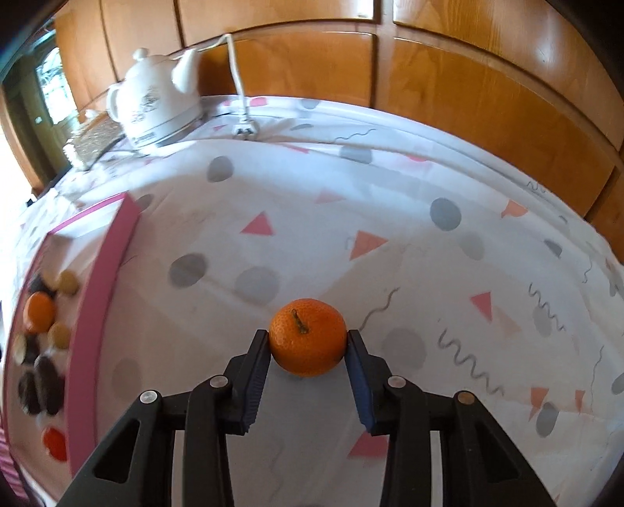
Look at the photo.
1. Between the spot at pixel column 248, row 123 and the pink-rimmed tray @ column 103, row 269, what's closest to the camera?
Between the spot at pixel column 248, row 123 and the pink-rimmed tray @ column 103, row 269, the one more in the foreground is the pink-rimmed tray @ column 103, row 269.
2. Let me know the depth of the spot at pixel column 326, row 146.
The range from the camera to the spot at pixel column 326, row 146 is 20.6 centimeters.
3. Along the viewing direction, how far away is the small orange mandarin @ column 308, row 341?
The small orange mandarin @ column 308, row 341 is at a depth of 10.3 centimeters.
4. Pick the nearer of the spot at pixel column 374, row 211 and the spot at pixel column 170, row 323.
The spot at pixel column 374, row 211 and the spot at pixel column 170, row 323 differ in depth, and the closer of them is the spot at pixel column 170, row 323.
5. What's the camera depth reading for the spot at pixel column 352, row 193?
In camera coordinates, the spot at pixel column 352, row 193 has a depth of 20.1 centimeters.
